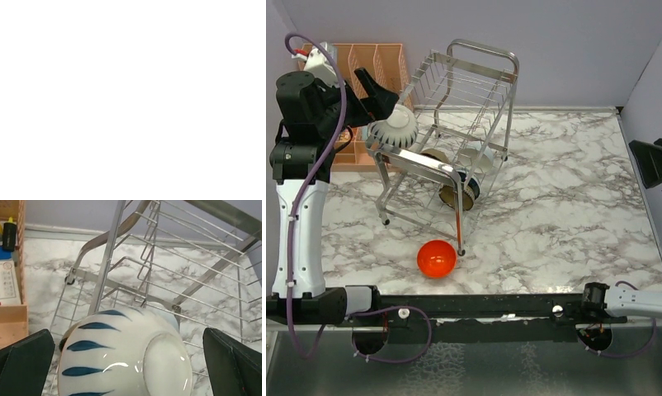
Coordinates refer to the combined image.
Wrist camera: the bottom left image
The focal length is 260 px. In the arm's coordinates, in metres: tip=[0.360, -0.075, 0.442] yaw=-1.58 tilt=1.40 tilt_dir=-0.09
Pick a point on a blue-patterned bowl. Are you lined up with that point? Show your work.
Blue-patterned bowl: pixel (125, 384)
Where the gripper would land if lowered vertically: (117, 343)
Error right in the image ≈ 0.006 m
Error up in the image ≈ -0.025 m
Image right, in the arm's axes = (cos(yaw), sin(yaw)) = (cos(-1.58), sin(-1.58)) = (-0.009, -1.000)
Image up, in the arm's axes = (-sin(yaw), cos(yaw)) = (1.000, -0.009)
Move = error right · image right + error up · image up = 0.006 · (-0.009, -1.000) + (-0.025) · (1.000, -0.009) = (-0.025, -0.006) m
New position = tip + move = (0.360, -0.075) + (-0.025, -0.006) = (0.335, -0.081) m
Distance to move = √((-0.025)² + (-0.006)²) = 0.026 m
Lined up (within 0.02 m)? 0.026 ≥ 0.02, so no
